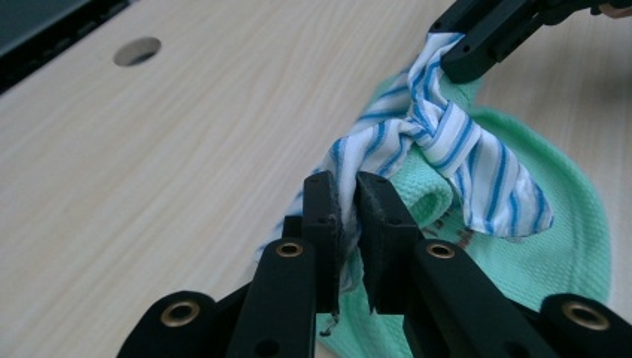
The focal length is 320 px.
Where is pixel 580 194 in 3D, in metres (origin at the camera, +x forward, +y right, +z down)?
(0.181, 0.149, 0.009)

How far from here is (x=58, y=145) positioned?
0.863 ft

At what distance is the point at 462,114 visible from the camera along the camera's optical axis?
0.115m

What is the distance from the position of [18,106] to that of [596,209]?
1.497 feet

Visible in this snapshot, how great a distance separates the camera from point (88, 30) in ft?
5.600

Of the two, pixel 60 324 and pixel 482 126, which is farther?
pixel 482 126

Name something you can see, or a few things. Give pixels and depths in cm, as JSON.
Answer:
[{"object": "strip", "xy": [416, 140], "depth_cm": 11.2}]

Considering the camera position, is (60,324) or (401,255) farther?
(60,324)

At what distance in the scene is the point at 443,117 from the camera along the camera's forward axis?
113 millimetres

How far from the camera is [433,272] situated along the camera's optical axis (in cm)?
6.2

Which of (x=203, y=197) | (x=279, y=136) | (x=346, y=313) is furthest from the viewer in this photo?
(x=279, y=136)

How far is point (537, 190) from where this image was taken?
0.396ft

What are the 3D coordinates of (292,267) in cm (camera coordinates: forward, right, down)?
(6.5, -0.5, 1.8)

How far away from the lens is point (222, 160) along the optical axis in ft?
0.764

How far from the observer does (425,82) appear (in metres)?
0.139

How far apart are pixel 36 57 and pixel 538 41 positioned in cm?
203.2

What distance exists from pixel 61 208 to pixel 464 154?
10.19 inches

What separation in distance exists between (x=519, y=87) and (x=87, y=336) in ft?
1.063
